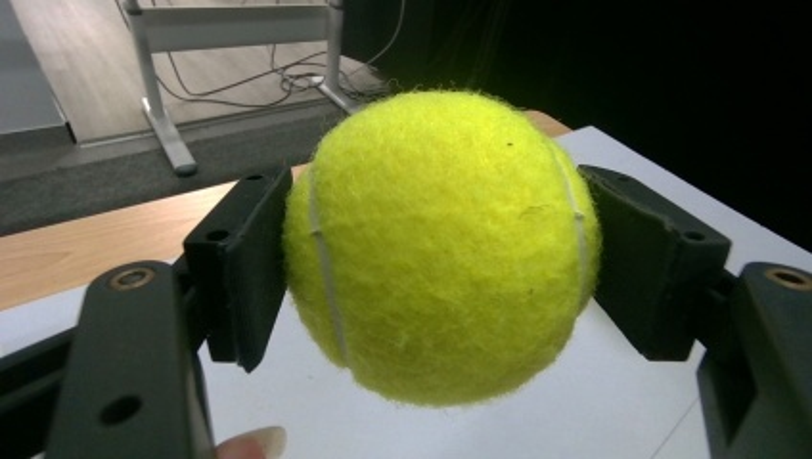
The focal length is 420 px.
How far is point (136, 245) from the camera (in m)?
0.347
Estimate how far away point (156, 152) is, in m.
1.535
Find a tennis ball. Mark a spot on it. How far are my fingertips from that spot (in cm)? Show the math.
Where the fingertips would meet: at (424, 211), depth ≈ 10.8 cm
Tennis ball: at (441, 240), depth ≈ 7.5 cm
Forward = object depth − fingertip depth = 7.5 − 10.8 = -3.3 cm
Right of the fingertips ≈ 0.2 cm
Down from the fingertips ≈ 0.7 cm
Total distance = √(forward² + right² + down²) = √((-3.3)² + 0.2² + 0.7²) = 3.4 cm
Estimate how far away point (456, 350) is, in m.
0.078
